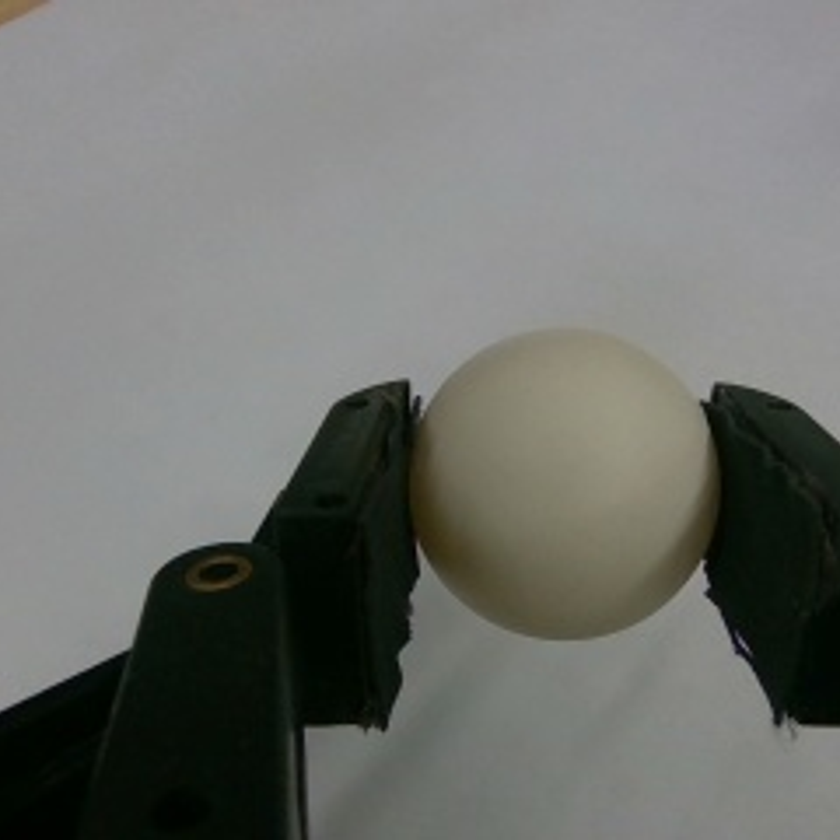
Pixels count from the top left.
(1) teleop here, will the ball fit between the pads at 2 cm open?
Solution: Nope
